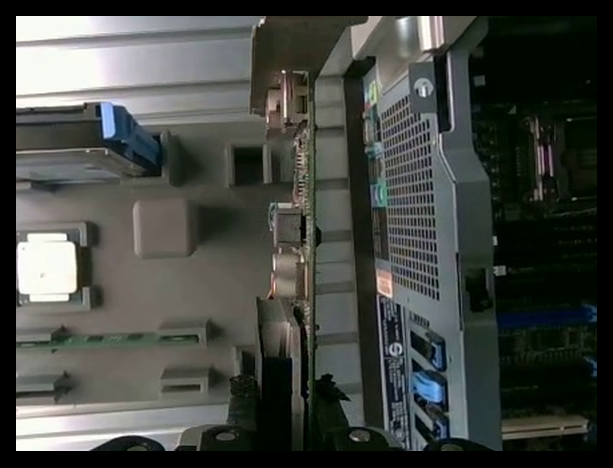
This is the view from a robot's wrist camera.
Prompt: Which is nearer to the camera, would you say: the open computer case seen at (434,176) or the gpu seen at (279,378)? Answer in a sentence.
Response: It looks like the gpu is nearer.

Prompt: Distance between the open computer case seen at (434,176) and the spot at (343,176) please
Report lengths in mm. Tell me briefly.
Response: Somewhere around 147 mm.

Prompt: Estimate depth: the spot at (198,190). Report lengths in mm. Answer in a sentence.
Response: It's roughly 395 mm from the lens.

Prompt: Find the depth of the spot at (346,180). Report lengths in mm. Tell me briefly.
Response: About 410 mm from the camera.

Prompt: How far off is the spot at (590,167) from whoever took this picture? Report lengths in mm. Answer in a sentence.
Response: Its depth is about 408 mm.

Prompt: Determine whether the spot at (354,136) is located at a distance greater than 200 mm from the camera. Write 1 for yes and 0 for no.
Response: 1

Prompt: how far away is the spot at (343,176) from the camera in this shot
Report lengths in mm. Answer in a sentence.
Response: Its depth is about 410 mm.

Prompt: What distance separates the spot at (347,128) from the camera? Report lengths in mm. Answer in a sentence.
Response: It's 392 mm away.

